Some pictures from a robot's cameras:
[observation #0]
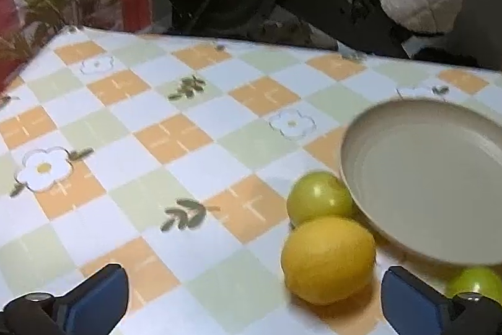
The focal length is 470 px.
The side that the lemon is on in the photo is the right.
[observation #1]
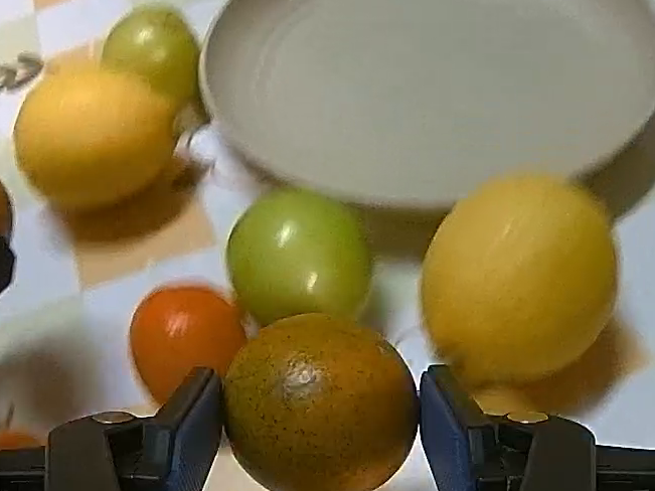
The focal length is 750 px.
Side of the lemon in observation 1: right.
